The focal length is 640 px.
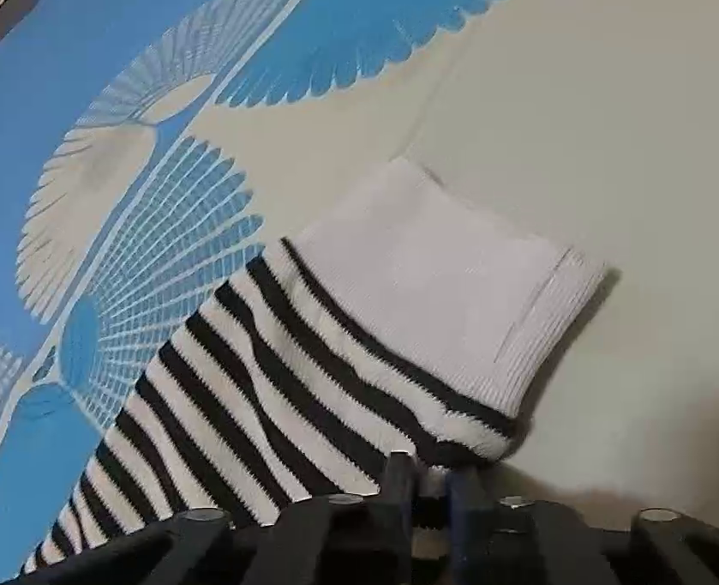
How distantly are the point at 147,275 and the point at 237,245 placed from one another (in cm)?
5.2

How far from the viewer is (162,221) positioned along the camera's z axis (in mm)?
290

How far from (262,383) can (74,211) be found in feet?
0.685

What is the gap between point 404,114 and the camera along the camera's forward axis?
0.805 ft

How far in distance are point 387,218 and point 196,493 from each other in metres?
0.113

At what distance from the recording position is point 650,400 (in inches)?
5.83

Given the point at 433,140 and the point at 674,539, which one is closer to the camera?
the point at 674,539

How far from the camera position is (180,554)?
0.078 m

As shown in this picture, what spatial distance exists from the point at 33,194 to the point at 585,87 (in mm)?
355

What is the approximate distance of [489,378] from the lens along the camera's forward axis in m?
0.171

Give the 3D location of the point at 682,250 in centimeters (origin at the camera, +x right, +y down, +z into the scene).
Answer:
(9.0, -1.3, 16.3)

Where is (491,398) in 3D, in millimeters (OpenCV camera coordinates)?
(35, 28, 166)

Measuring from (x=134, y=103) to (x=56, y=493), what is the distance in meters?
0.245

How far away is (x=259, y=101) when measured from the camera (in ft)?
0.990

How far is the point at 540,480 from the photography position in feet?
0.498

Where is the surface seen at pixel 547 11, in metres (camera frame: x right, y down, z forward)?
(0.075, -0.118, 0.240)

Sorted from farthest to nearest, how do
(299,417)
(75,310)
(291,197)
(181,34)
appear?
(181,34)
(75,310)
(291,197)
(299,417)

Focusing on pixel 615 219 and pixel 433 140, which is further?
pixel 433 140

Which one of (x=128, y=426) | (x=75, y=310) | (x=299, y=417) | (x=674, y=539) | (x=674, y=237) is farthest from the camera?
(x=75, y=310)

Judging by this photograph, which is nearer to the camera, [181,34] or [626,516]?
[626,516]

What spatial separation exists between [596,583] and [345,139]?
21.3cm

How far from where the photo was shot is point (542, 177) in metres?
0.199

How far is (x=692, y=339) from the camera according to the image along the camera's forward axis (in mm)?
150
